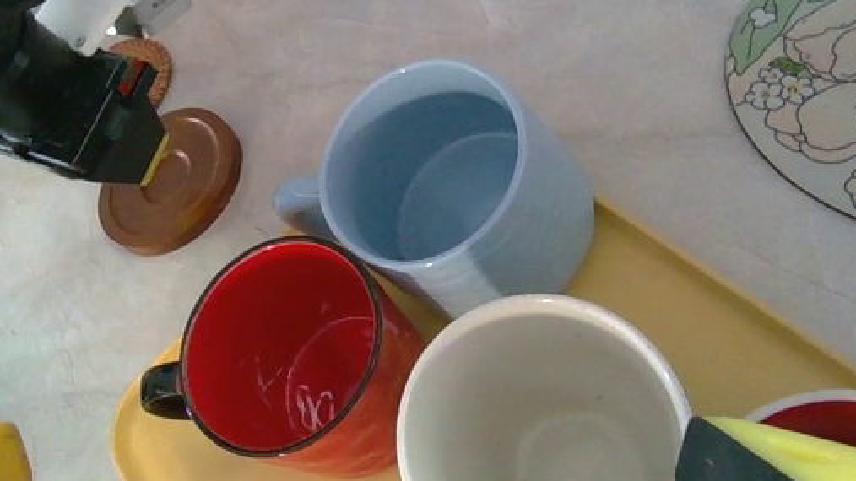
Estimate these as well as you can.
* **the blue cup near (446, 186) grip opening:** 8.4 centimeters
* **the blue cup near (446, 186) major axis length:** 12.1 centimeters
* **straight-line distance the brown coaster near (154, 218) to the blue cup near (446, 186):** 19.8 centimeters
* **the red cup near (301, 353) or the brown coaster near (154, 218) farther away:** the brown coaster
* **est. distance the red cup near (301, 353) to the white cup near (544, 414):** 12.2 centimeters
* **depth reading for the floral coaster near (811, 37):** 31.5 centimeters
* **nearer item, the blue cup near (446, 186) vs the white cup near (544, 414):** the white cup
